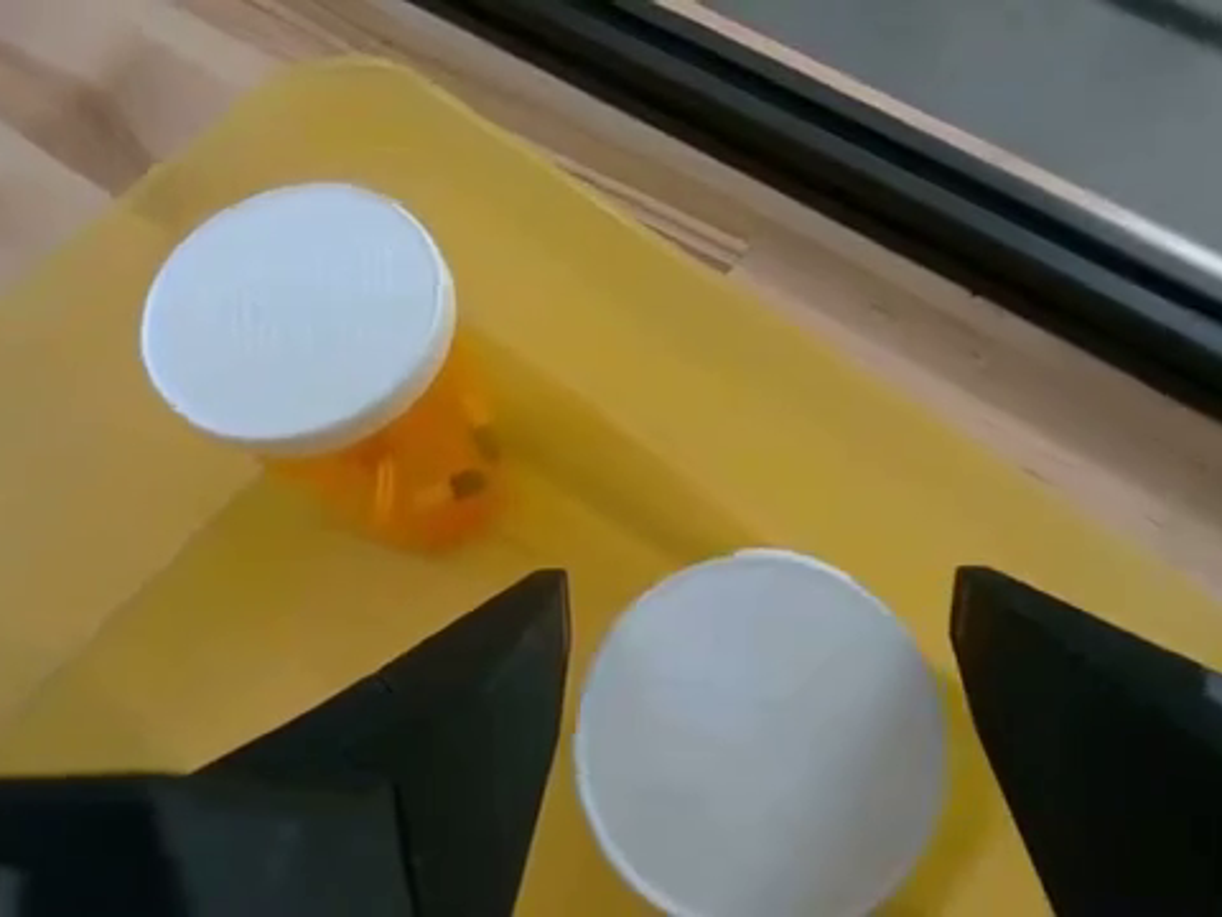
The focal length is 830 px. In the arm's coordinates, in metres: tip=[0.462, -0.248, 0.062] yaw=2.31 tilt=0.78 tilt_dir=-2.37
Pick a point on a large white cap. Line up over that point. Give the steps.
Large white cap: at (759, 727)
Going straight down, the gripper lands at: (780, 603)
Gap right in the image ≈ -0.003 m
Gap up in the image ≈ -0.016 m
Image right, in the arm's axes = (cos(yaw), sin(yaw)) = (cos(2.31), sin(2.31)) = (-0.674, 0.739)
Image up, in the arm's axes = (-sin(yaw), cos(yaw)) = (-0.739, -0.674)
Move = gap right · image right + gap up · image up = -0.003 · (-0.674, 0.739) + (-0.016) · (-0.739, -0.674) = (0.014, 0.009) m
Target = tip + move = (0.462, -0.248) + (0.014, 0.009) = (0.476, -0.239) m
Distance to move = √(0.014² + 0.009²) = 0.017 m
Already lined up (within 0.02 m)? 0.017 < 0.02, so yes
